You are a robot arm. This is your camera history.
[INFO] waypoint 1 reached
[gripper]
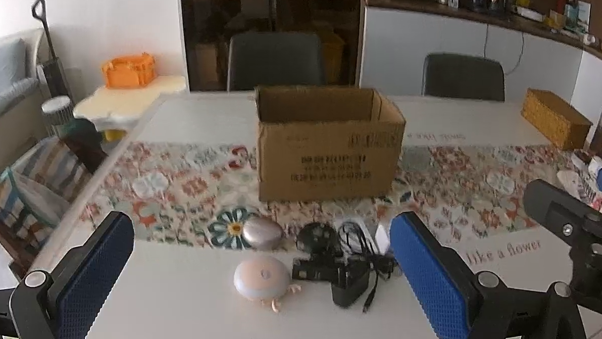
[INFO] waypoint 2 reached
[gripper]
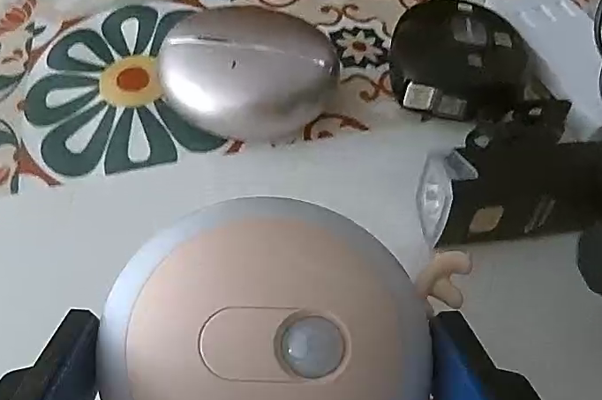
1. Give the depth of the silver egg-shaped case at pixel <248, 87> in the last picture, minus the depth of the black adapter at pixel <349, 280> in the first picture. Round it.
-15 cm
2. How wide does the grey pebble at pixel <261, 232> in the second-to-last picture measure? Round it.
6 cm
